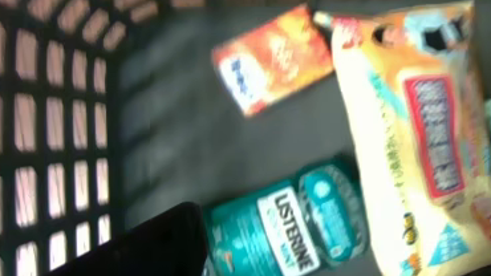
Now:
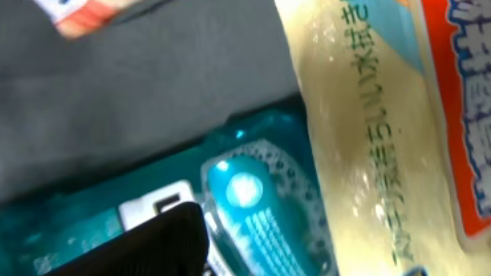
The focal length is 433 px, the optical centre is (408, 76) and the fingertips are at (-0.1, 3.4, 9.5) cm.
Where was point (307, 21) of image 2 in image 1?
[359, 98]
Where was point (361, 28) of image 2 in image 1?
[382, 102]
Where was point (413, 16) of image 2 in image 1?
[403, 99]
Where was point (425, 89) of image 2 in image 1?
[409, 128]
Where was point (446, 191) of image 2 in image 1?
[420, 174]
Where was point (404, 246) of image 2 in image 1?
[401, 202]
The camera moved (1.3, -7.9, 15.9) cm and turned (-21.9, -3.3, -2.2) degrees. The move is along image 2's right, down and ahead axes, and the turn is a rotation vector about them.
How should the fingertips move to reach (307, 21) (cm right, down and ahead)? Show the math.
Match in image 1: (359, 98)
Lens distortion: small
Without the rotation = (359, 98) rotated by (21.9, 3.3, 2.2) degrees = (385, -74)
Disparity in y = -74 - 21 = -95 px
Pixels from centre = -74 - 76 = -150 px
Depth = (focal length * move down - pixels from centre * move ahead) / disparity = (433 * (-7.9) - (-150) * 15.9) / (-95) = (-3420.7 - (-2385)) / (-95) = -1035.7 / (-95) = 10.9 cm
Right of the camera = (x - centre x) * depth / focal length = (307 - 408) * 10.9 / 433 = -2.5 cm
Down from the camera = (y - centre y) * depth / focal length = (21 - 76) * 10.9 / 433 = -1.4 cm
Offset = (right, down, depth) - fingertips = (-2.5, -1.4, 10.9) - (-0.1, 3.4, 9.5) = (-2.4, -4.8, 1.4) cm
Would closing now pinch that exact spot? no
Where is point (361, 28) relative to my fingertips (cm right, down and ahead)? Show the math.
Match in image 1: (382, 102)
Lens distortion: small
Without the rotation = (382, 102) rotated by (21.9, 3.3, 2.2) degrees = (409, -69)
Disparity in y = -69 - 28 = -97 px
Pixels from centre = -69 - 76 = -145 px
Depth = (focal length * move down - pixels from centre * move ahead) / disparity = (433 * (-7.9) - (-145) * 15.9) / (-97) = (-3420.7 - (-2305.5)) / (-97) = -1115.2 / (-97) = 11.5 cm
Right of the camera = (x - centre x) * depth / focal length = (361 - 408) * 11.5 / 433 = -1.2 cm
Down from the camera = (y - centre y) * depth / focal length = (28 - 76) * 11.5 / 433 = -1.3 cm
Offset = (right, down, depth) - fingertips = (-1.2, -1.3, 11.5) - (-0.1, 3.4, 9.5) = (-1.1, -4.7, 2.0) cm
Would closing now pinch that exact spot? no
